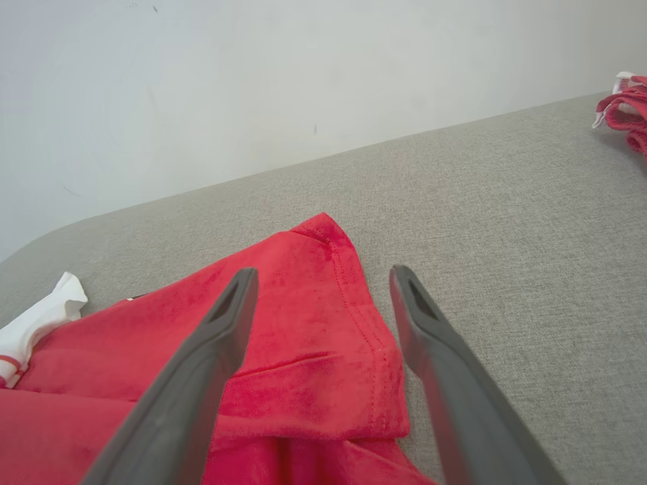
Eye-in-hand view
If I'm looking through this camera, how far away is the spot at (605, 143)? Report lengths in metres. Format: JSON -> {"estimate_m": 0.264}
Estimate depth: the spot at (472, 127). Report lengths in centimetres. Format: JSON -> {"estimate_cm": 38.1}
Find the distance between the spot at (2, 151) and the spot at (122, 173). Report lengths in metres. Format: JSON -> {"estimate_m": 0.280}
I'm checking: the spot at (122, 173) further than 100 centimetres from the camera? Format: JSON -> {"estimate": false}
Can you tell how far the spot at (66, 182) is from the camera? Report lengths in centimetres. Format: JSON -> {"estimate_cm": 73.7}
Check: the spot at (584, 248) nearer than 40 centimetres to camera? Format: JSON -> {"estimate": true}
